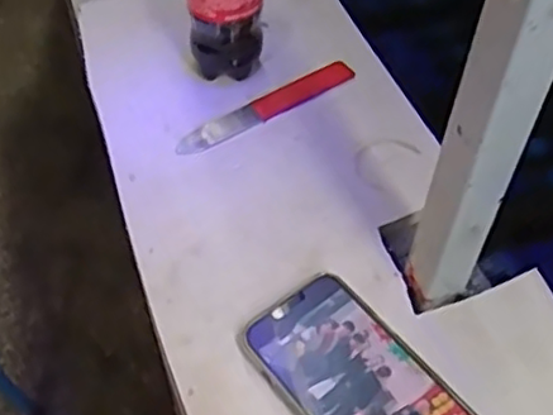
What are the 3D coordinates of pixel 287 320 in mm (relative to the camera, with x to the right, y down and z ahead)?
(6, 71, 483)

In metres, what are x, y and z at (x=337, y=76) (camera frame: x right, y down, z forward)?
(0.051, -0.112, 0.637)

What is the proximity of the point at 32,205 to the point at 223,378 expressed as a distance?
106.2 cm

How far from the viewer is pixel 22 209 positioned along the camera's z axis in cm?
141.9

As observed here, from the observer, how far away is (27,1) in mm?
1716

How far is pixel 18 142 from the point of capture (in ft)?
5.021

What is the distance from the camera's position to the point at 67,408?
1172 mm

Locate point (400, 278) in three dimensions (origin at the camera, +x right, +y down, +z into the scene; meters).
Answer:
(0.083, 0.048, 0.519)

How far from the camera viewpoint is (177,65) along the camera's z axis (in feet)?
2.086

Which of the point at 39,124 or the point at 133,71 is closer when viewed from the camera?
the point at 133,71

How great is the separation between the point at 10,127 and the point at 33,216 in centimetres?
27.9

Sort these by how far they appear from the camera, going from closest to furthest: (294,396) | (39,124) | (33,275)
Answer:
(294,396) < (33,275) < (39,124)

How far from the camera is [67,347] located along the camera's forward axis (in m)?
1.233

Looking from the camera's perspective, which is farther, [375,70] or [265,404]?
[375,70]

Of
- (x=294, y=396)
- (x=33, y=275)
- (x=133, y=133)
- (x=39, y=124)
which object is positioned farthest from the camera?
(x=39, y=124)

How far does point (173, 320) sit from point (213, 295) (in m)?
0.031

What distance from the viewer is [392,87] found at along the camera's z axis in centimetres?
61.9

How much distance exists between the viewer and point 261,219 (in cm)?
53.8

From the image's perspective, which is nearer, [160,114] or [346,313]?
[346,313]

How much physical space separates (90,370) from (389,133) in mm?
790

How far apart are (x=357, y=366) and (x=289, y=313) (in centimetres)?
5.3

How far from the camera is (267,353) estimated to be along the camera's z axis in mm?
472

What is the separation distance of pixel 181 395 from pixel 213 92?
0.864 feet
